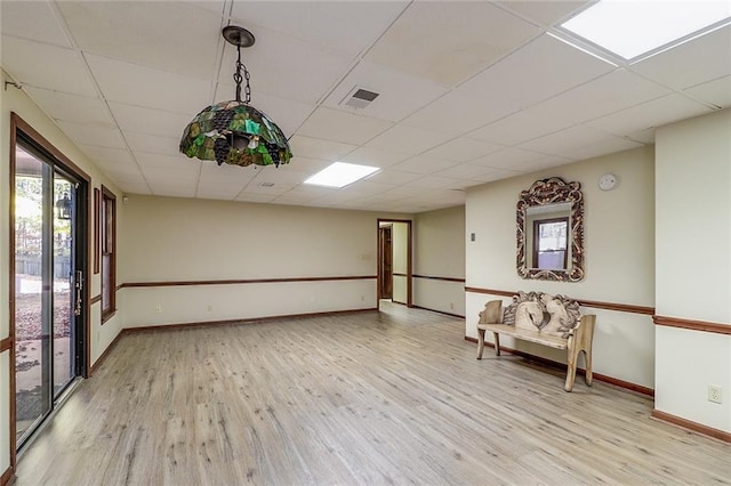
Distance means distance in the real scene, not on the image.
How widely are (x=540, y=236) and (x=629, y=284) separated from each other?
1066mm

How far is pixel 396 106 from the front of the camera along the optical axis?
2.46 metres

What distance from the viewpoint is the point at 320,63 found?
6.25 ft

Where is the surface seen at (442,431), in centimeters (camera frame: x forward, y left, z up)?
(267, -59, -143)

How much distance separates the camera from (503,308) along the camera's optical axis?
15.2ft

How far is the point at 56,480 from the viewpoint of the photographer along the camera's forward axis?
2.08 m

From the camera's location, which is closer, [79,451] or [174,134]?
[79,451]

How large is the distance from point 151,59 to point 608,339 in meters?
4.53

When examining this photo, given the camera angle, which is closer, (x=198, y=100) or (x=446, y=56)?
(x=446, y=56)

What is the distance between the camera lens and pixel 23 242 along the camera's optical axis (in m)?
2.41

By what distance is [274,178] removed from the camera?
4.70 m

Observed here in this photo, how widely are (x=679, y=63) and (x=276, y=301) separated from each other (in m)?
6.63

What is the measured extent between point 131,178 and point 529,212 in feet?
17.2

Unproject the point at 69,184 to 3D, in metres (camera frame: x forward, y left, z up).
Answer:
(3.40, 2.86, 0.57)

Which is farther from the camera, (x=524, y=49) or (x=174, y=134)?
(x=174, y=134)

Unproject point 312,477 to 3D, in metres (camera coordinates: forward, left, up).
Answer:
(2.13, 0.32, -1.42)

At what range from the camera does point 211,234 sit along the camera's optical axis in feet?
21.5

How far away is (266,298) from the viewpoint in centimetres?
702

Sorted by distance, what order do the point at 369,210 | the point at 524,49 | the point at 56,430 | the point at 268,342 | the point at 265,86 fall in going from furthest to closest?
1. the point at 369,210
2. the point at 268,342
3. the point at 56,430
4. the point at 265,86
5. the point at 524,49

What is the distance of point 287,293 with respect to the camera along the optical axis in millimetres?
7223

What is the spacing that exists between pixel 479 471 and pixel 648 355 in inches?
91.7

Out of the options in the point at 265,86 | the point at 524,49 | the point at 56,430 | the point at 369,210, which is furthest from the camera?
the point at 369,210

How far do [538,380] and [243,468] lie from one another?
3006 mm
